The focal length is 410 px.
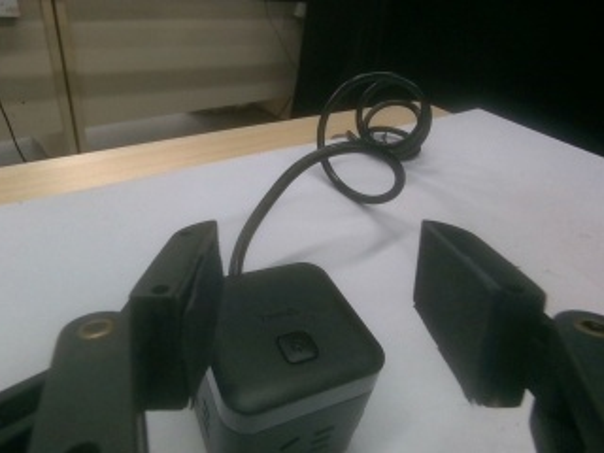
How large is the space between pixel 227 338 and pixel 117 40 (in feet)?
4.555

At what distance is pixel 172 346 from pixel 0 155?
4.755 ft

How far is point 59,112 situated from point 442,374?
139.0 cm

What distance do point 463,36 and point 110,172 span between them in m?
0.968

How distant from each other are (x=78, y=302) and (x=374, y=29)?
1266 mm

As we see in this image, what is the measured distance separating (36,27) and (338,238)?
123.1 cm

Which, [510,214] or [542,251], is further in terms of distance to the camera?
[510,214]

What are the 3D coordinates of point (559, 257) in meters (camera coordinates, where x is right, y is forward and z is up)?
(0.196, 0.322, -0.024)

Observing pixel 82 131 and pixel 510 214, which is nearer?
pixel 510 214

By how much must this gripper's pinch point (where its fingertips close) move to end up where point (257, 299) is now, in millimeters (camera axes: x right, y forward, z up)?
(-20, 42, -20)

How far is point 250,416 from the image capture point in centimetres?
12.2

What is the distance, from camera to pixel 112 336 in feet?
0.216

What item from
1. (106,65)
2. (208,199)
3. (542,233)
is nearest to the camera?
(208,199)

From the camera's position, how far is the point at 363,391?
0.144 meters

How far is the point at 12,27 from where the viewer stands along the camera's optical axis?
1.049 metres

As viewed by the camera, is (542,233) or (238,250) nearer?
(238,250)

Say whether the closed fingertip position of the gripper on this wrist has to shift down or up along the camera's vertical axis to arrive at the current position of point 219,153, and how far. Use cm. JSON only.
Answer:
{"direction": "up", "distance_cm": 8.2}

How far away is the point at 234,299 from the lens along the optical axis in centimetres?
15.4

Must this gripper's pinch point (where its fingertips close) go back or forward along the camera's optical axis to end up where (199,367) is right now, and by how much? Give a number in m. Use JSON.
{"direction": "back", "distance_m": 0.031}

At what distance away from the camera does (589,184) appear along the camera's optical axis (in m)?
0.447

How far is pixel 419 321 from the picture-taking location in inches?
9.52

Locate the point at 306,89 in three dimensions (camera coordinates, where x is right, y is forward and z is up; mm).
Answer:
(15, 1580, 526)

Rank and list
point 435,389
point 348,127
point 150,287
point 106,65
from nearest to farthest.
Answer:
point 150,287
point 435,389
point 348,127
point 106,65

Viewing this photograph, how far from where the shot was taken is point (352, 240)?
0.297 m

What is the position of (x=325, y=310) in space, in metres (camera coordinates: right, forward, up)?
(0.009, 0.156, -0.032)

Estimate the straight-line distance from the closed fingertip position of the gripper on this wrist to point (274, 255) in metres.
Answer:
0.157

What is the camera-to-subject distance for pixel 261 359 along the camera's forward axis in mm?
134
